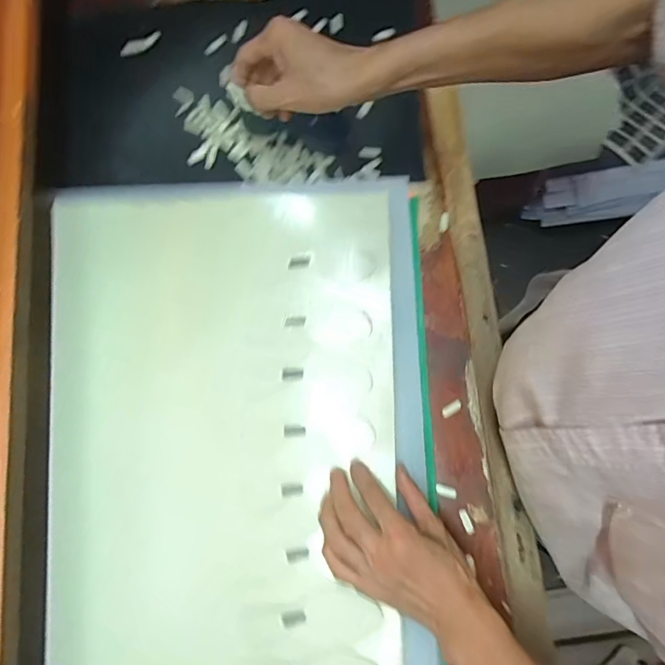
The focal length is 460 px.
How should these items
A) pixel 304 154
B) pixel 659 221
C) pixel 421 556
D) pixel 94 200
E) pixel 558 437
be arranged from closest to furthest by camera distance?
pixel 659 221 < pixel 558 437 < pixel 421 556 < pixel 94 200 < pixel 304 154

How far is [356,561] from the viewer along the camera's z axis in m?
0.395

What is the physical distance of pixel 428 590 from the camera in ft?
1.265

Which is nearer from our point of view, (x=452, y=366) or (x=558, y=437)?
(x=558, y=437)

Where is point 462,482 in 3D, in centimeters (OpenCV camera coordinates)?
(13.9, 16.0, 49.5)

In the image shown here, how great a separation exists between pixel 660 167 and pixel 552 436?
1372 millimetres

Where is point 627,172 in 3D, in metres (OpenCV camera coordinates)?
(0.845, -0.457, 1.330)

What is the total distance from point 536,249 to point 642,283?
4.450 ft

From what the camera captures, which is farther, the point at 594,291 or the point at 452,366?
the point at 452,366

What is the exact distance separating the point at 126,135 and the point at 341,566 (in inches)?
22.74

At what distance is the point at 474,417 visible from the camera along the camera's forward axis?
503 millimetres

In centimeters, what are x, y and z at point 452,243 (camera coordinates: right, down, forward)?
(14.0, -10.4, 54.4)

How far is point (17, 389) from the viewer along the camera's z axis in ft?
1.361

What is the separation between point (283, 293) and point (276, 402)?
0.115 m

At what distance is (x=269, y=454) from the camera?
1.509 feet

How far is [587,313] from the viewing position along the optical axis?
0.923 feet

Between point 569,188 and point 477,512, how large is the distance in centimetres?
117.0

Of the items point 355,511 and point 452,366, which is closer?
point 355,511

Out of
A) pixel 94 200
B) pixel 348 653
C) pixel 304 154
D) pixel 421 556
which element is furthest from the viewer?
pixel 304 154

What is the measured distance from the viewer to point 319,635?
0.429m

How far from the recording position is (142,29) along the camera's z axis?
625 millimetres

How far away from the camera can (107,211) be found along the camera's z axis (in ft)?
1.629

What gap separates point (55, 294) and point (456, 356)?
1.434ft
